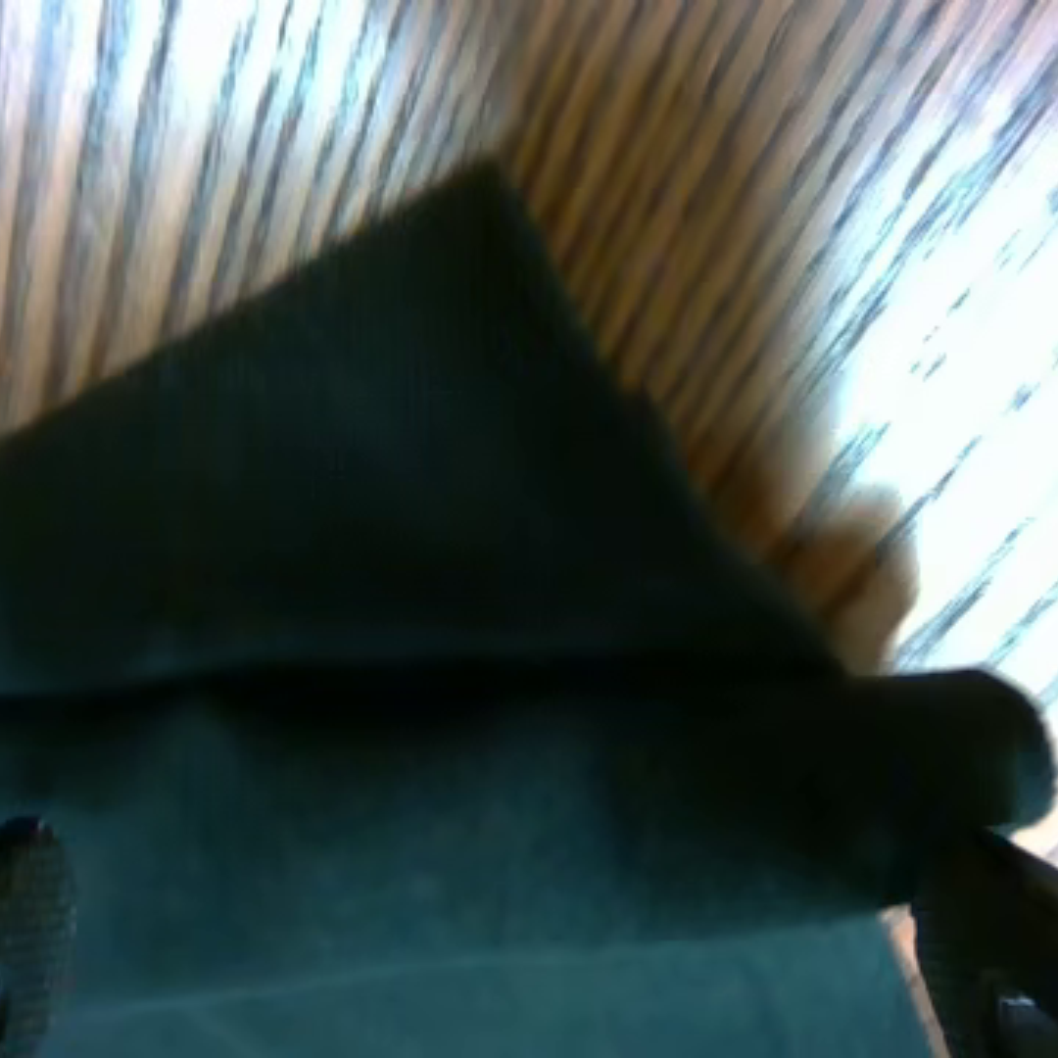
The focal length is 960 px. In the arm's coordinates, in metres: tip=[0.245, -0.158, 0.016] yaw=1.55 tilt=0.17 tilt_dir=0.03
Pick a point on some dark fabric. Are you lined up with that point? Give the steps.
Dark fabric: pixel (327, 627)
Going straight down, the gripper lands at: (489, 826)
Error right in the image ≈ -0.017 m
Error up in the image ≈ 0.015 m
Image right, in the arm's axes = (cos(yaw), sin(yaw)) = (cos(1.55), sin(1.55)) = (0.021, 1.000)
Image up, in the arm's axes = (-sin(yaw), cos(yaw)) = (-1.000, 0.021)
Move = error right × image right + error up × image up = -0.017 × (0.021, 1.000) + 0.015 × (-1.000, 0.021) = (-0.015, -0.017) m
New position = tip + move = (0.245, -0.158) + (-0.015, -0.017) = (0.230, -0.175) m
Length of the move = √((-0.015)² + (-0.017)²) = 0.023 m
Lined up (within 0.02 m)? 0.023 ≥ 0.02, so no
